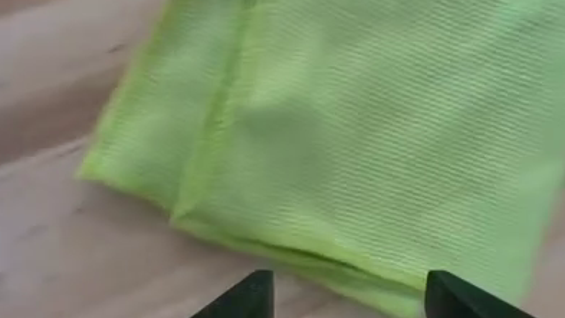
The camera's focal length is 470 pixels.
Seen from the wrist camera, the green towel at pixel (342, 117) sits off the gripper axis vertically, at 1 inch up.
